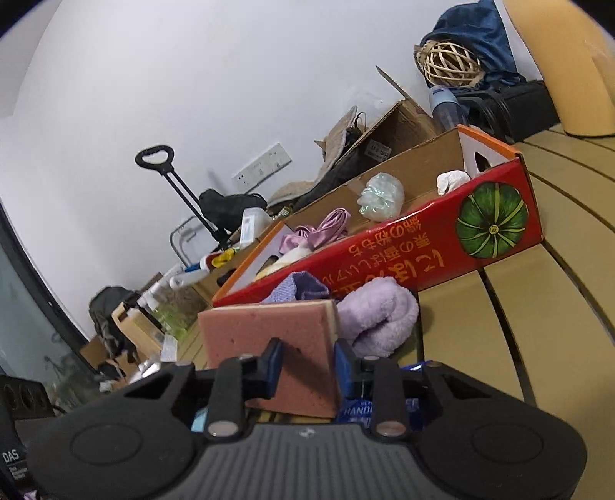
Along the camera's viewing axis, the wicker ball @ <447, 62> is 553 millimeters out.
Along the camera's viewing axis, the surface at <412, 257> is 202 millimeters out.
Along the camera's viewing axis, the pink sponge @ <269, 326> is 155 millimeters out.
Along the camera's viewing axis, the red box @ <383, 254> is 207 millimeters out.
